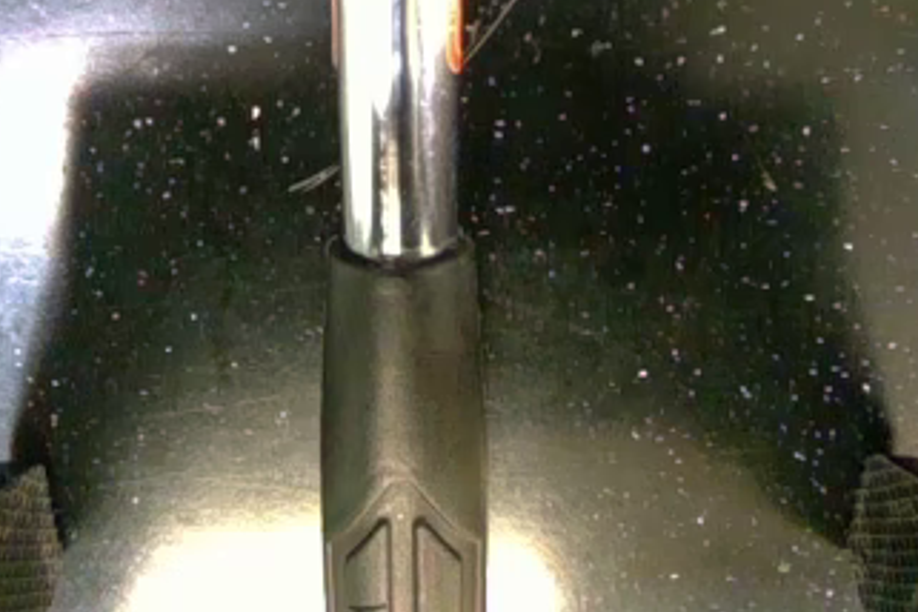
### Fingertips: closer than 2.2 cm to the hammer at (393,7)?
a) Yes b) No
b) No

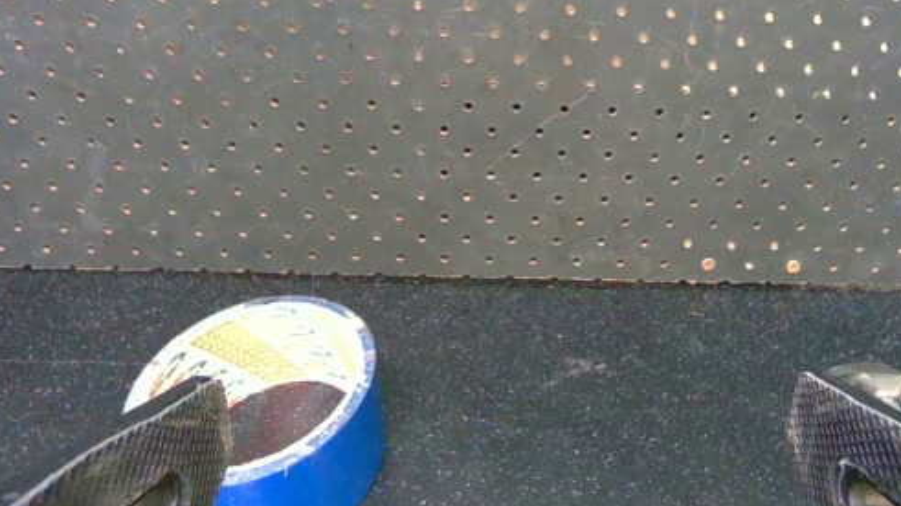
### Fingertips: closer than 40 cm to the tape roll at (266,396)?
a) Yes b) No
a) Yes

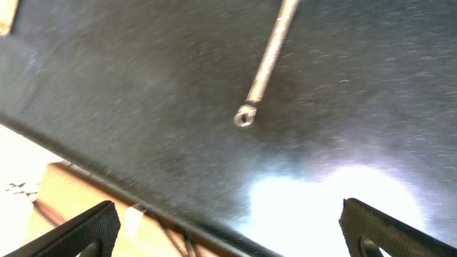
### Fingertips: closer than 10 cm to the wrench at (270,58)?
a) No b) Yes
a) No

